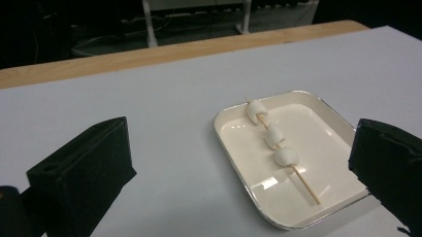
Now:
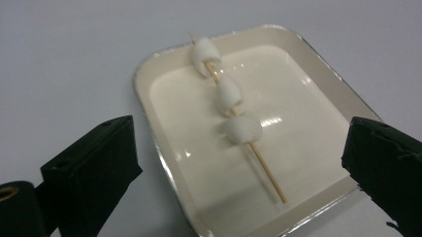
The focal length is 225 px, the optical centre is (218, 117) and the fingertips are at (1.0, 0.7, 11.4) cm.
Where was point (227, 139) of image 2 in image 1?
[275, 164]
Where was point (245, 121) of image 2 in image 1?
[288, 151]
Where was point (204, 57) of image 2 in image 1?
[257, 111]
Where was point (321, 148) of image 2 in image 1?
[341, 172]
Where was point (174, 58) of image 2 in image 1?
[236, 112]
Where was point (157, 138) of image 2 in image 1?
[233, 160]
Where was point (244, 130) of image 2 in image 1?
[288, 156]
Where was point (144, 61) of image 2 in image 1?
[218, 113]
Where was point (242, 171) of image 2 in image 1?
[287, 185]
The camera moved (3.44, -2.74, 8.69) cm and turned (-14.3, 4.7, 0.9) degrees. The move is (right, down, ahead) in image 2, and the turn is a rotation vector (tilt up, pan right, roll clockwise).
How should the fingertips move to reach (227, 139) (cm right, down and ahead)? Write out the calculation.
Match in image 1: (275, 164)
Lens distortion: small
With the camera's turn undone = (275, 164) rotated by (14.3, -4.7, -0.9) degrees = (255, 106)
Disparity in y = 106 − 139 = -33 px
Pixels from centre = 106 − 117 = -11 px
Depth = (focal length × move down − pixels from centre × move ahead) / disparity = (225 × (-2.74) − (-11) × 8.69) / (-33) = (-616.5 − (-95.59)) / (-33) = -520.91 / (-33) = 15.8 cm
Right of the camera = (x − centre x) × depth / focal length = (227 − 218) × 15.8 / 225 = 0.6 cm
Down from the camera = (y − centre y) × depth / focal length = (139 − 117) × 15.8 / 225 = 1.5 cm
From the fingertips = (right, down, depth) − fingertips = (0.6, 1.5, 15.8) − (1.0, 0.7, 11.4) = (-0.4, 0.8, 4.4) cm
If I closed now, would that point be between the fingertips? no
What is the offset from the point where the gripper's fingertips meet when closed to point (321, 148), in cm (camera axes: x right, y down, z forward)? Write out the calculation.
Match in image 1: (341, 172)
Lens distortion: small
With the camera's turn undone = (341, 172) rotated by (14.3, -4.7, -0.9) degrees = (315, 112)
Disparity in y = 112 − 148 = -36 px
Pixels from centre = 112 − 117 = -5 px
Depth = (focal length × move down − pixels from centre × move ahead) / disparity = (225 × (-2.74) − (-5) × 8.69) / (-36) = (-616.5 − (-43.45)) / (-36) = -573.05 / (-36) = 15.9 cm
Right of the camera = (x − centre x) × depth / focal length = (321 − 218) × 15.9 / 225 = 7.3 cm
Down from the camera = (y − centre y) × depth / focal length = (148 − 117) × 15.9 / 225 = 2.2 cm
From the fingertips = (right, down, depth) − fingertips = (7.3, 2.2, 15.9) − (1.0, 0.7, 11.4) = (6.3, 1.5, 4.5) cm
If I closed now, would that point be between the fingertips? no
